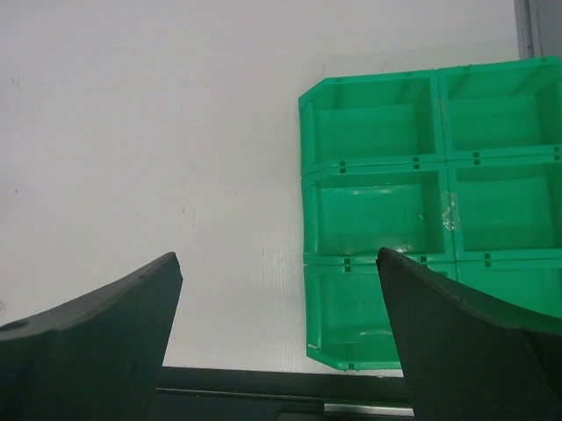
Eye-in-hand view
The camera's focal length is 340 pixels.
Prompt: How far away from the viewer does point (112,338) sit, in cm? Roughly is fine.
Response: 9

Prompt: In terms of distance to the camera, which is greater: point (401,32) or point (451,195)?
Response: point (401,32)

Prompt: Compute the norm of the vector from point (369,281) to point (451,195). I need it in cm. Roughly is fine.
Response: 16

Prompt: Estimate the camera's range to point (536,243). I need it in cm. Roughly is fine.
Response: 46

Prompt: Point (369,281) and point (25,147): which one is nearer to the camera?
Response: point (369,281)

Prompt: Distance from camera to point (235,374): does it exceed 40 cm?
Response: yes

Prompt: dist point (235,374) to point (536,243), in cm? Roughly is fine.
Response: 45

Prompt: Distance between point (112,338) and point (401,32) please
I need it in cm. Roughly is fine.
Response: 58

